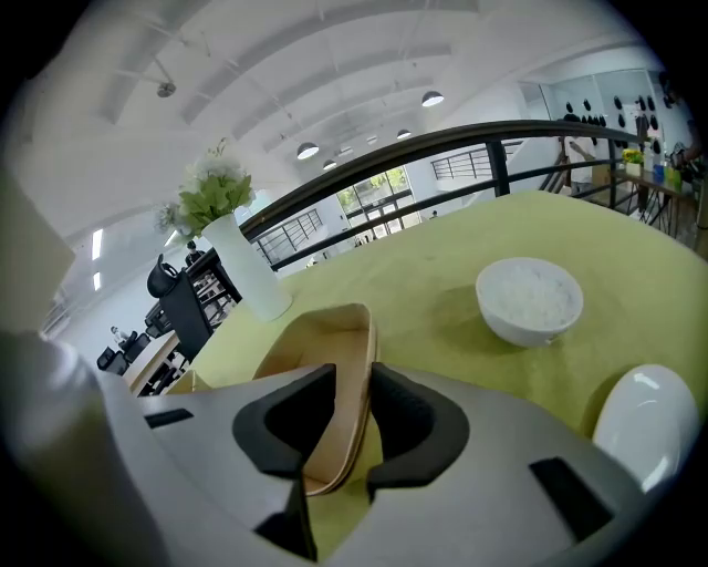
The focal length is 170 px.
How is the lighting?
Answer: Bright, with dark corners
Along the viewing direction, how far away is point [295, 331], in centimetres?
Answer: 18.1
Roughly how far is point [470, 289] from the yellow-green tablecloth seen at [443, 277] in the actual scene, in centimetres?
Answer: 5.0
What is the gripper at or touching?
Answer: Its black fingers are at the edge of a tan, open tray, seemingly gripping it.
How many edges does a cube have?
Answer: Twelve
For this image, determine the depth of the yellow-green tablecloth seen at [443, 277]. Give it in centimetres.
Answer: 23.5
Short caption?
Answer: Gripper over a table with rice bowl
